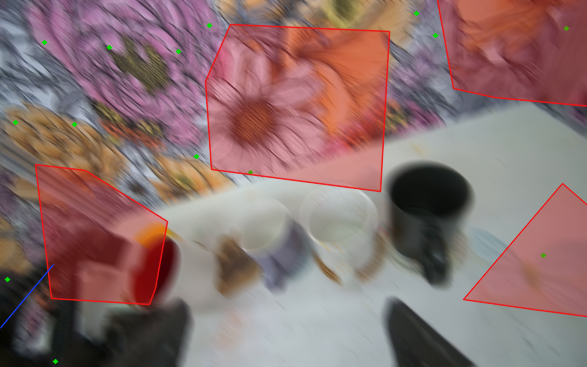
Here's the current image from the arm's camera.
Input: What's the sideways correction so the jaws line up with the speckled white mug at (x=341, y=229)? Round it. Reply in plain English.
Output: Around 9 centimetres to the right.
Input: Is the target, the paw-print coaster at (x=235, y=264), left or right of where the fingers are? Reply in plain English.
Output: I'm going with left.
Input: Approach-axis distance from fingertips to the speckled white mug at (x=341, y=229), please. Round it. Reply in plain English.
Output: Something like 22 centimetres.
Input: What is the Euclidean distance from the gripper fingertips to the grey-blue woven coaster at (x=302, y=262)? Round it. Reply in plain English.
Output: My estimate: 26 centimetres.
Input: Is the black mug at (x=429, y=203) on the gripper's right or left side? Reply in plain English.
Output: Should be right.
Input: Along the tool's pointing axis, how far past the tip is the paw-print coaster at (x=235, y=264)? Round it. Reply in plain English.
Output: 24 centimetres or so.
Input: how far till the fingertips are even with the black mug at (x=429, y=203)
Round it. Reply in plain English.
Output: 18 centimetres more.
